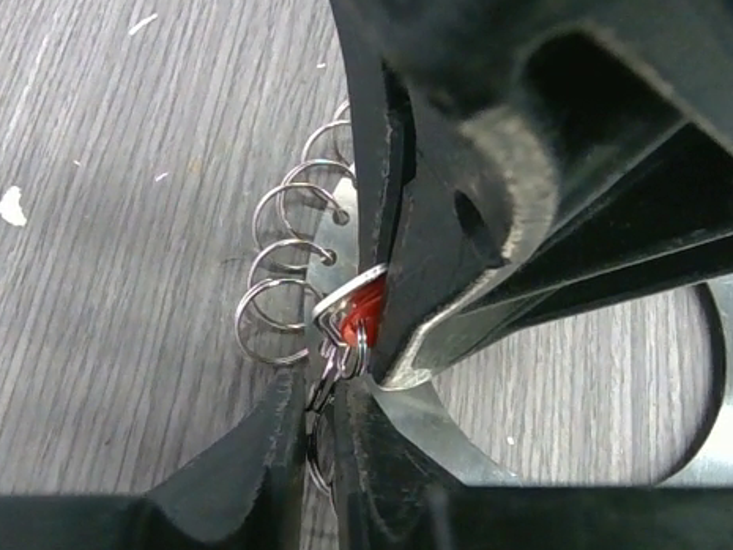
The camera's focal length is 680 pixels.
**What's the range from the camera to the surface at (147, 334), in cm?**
16.0 centimeters.

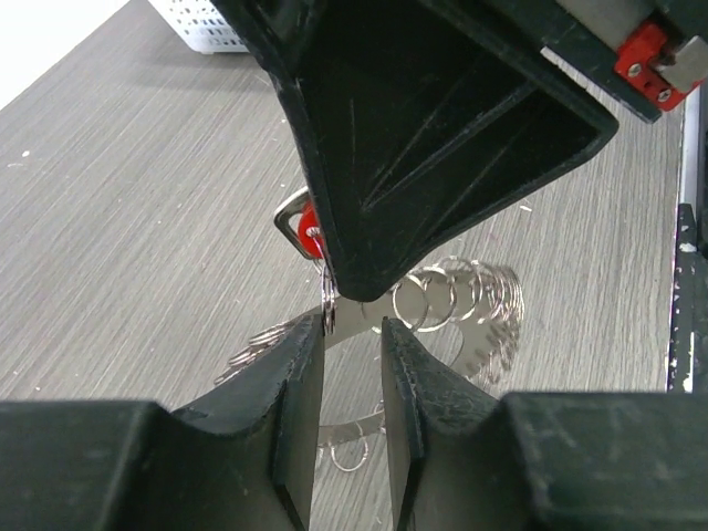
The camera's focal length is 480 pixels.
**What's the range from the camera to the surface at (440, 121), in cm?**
9.4 centimeters.

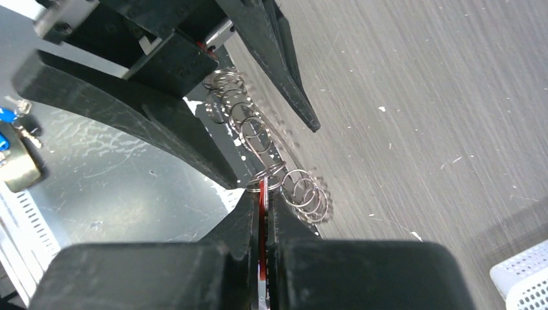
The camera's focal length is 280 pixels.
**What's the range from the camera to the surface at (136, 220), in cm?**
52.7 centimeters.

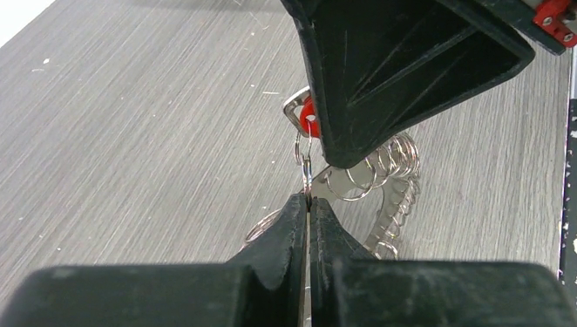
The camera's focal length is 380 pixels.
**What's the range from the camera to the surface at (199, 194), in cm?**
33.4 centimeters.

